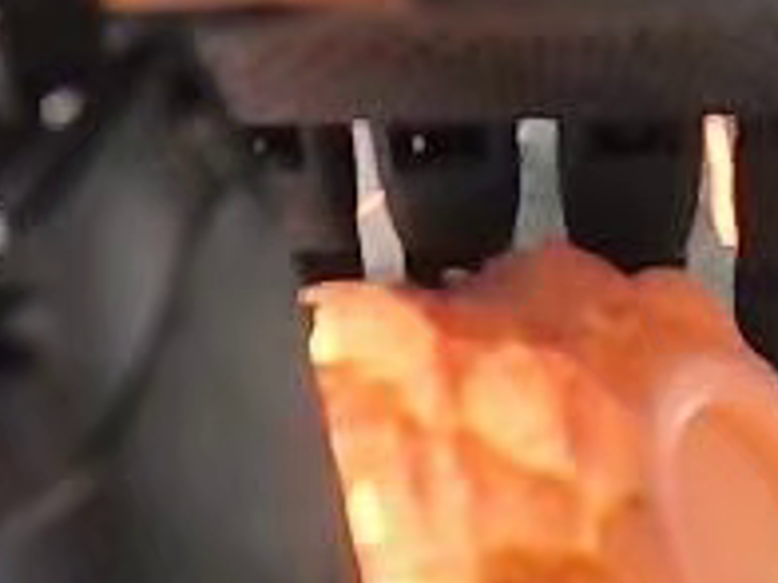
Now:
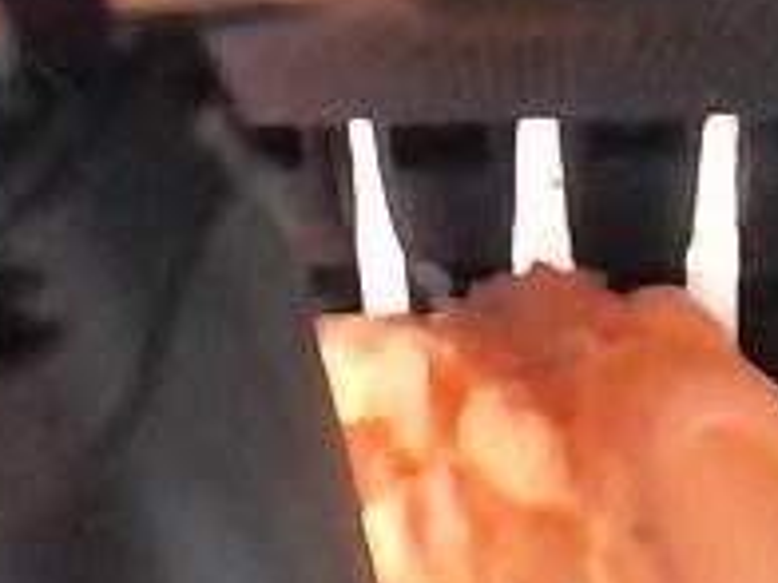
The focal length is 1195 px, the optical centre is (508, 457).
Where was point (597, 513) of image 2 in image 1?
moved
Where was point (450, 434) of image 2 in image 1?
moved
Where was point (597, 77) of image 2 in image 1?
on the gripper
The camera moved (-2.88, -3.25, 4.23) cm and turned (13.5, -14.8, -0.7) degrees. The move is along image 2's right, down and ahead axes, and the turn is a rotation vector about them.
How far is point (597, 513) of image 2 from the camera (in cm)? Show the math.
Same point in image 1: it moved, so can't triangulate
Depth by eye ≈ 10.0 cm
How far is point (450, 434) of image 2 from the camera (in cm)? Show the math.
Same point in image 1: it moved, so can't triangulate
Depth by eye ≈ 10.5 cm
